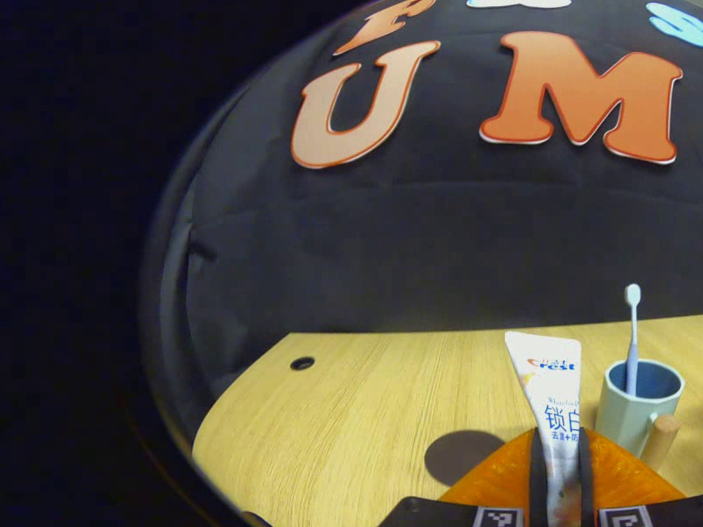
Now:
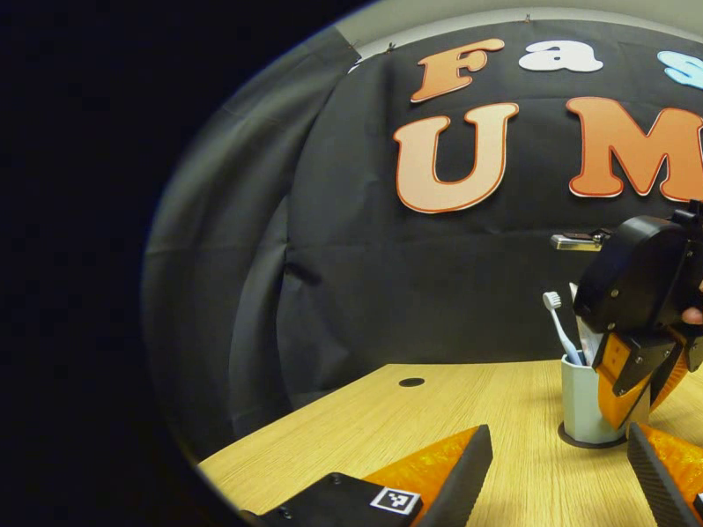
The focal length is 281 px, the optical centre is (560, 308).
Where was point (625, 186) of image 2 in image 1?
[556, 132]
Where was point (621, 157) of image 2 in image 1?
[558, 97]
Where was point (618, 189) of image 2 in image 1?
[545, 135]
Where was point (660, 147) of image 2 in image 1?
[615, 91]
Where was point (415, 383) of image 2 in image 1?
[304, 365]
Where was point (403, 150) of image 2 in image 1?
[306, 103]
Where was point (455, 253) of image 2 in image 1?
[341, 213]
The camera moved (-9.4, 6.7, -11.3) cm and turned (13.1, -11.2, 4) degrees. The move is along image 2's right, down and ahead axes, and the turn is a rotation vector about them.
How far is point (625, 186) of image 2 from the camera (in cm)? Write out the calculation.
In image 1: (556, 132)
Lens distortion: too large to triangulate
Estimated depth: about 59.1 cm
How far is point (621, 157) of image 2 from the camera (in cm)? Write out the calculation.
In image 1: (558, 97)
Lens distortion: too large to triangulate
Estimated depth: about 56.8 cm
